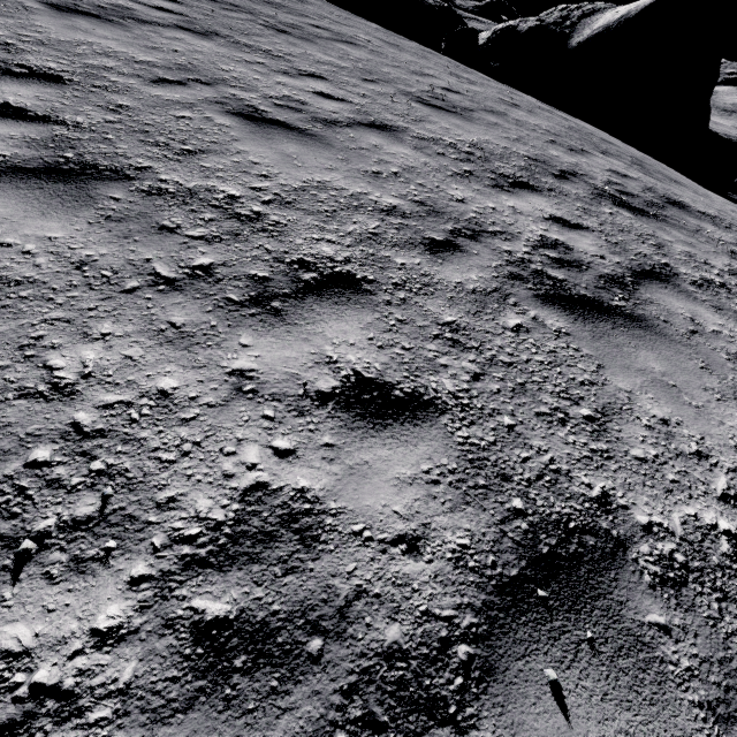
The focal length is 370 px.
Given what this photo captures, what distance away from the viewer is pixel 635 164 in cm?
939

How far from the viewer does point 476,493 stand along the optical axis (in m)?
1.83

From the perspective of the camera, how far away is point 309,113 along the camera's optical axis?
197 inches

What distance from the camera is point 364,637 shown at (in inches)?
52.6

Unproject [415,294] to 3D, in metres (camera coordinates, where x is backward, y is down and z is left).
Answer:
(-2.83, -0.57, -0.36)

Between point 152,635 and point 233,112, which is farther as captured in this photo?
point 233,112

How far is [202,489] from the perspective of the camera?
5.05 ft

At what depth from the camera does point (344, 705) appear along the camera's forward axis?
1.20 metres

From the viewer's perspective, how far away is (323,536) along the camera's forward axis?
153cm

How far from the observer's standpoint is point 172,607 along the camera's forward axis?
49.8 inches

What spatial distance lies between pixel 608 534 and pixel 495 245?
9.13 feet

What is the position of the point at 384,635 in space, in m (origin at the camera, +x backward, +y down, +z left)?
(-1.36, 0.98, -0.06)

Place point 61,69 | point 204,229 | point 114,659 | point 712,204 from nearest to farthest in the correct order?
point 114,659
point 204,229
point 61,69
point 712,204

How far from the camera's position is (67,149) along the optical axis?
302 centimetres

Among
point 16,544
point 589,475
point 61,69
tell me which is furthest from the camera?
point 61,69

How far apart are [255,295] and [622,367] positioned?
2.77 metres

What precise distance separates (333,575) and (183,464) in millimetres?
783

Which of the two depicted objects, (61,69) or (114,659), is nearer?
(114,659)

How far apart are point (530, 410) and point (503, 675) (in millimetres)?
1380

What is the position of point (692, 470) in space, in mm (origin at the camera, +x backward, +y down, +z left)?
(-2287, 633, -2012)

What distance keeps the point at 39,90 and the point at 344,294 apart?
387 centimetres

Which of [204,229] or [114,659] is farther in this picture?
[204,229]

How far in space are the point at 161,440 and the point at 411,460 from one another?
1.17 metres
